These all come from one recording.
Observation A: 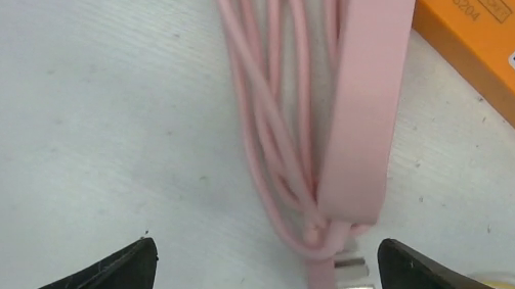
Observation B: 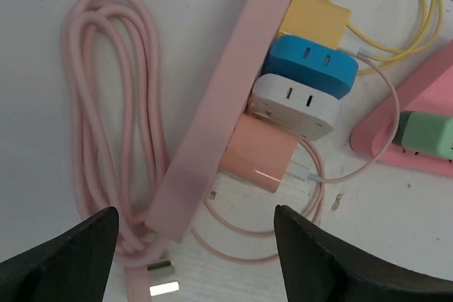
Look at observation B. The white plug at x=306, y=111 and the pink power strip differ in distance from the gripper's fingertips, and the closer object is the pink power strip.
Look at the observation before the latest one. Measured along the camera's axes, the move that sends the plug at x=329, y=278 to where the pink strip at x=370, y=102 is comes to 1.3 centimetres to the right, 8.4 centimetres up and 3.4 centimetres back.
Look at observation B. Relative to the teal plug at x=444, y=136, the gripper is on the left.
